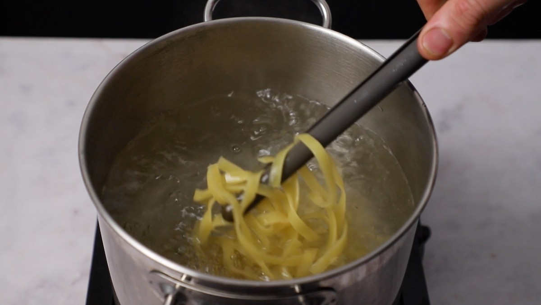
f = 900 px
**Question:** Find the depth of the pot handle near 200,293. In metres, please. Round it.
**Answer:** 0.56

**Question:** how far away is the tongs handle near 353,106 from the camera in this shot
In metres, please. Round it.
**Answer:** 0.62

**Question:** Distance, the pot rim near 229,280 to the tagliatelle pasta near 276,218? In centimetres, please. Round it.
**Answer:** 14

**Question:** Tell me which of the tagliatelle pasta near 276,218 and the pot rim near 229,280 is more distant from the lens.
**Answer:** tagliatelle pasta

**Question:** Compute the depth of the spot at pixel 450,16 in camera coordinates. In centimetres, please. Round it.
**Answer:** 59

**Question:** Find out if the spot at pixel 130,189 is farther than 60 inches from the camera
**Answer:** No.

